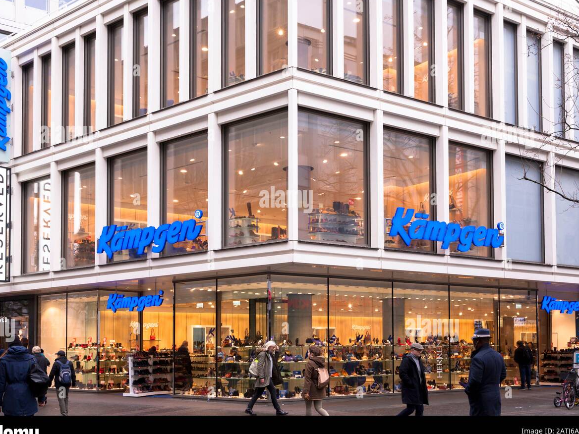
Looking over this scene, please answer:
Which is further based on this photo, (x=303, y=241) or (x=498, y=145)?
(x=498, y=145)

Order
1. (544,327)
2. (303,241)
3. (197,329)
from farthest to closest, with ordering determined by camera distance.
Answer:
(544,327) > (197,329) > (303,241)

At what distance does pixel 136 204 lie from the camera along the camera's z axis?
29355 millimetres

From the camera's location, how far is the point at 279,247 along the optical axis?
2373 centimetres

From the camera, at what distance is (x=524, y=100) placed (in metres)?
31.1

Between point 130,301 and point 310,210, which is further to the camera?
point 130,301

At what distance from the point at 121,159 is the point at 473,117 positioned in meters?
13.4

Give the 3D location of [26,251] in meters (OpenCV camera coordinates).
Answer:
(-11.55, 1.51, 34.75)

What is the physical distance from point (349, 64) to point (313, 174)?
13.4ft

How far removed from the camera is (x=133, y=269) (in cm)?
2876

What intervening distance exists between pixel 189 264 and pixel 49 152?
10.5 meters

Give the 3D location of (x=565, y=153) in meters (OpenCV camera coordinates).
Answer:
(10.97, -2.53, 31.58)

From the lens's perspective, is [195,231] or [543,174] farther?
[543,174]

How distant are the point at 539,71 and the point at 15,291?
2409cm

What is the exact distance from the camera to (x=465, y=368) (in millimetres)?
31003

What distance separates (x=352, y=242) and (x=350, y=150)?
2.95m

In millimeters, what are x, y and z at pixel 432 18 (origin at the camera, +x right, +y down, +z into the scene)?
(5216, -7241, 29047)

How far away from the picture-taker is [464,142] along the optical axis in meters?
29.1

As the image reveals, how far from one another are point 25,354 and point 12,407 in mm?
857

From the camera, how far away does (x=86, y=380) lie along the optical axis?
32.0m

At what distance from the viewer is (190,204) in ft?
89.3

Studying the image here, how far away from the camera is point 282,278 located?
84.5ft

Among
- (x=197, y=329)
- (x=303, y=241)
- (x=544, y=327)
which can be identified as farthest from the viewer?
(x=544, y=327)
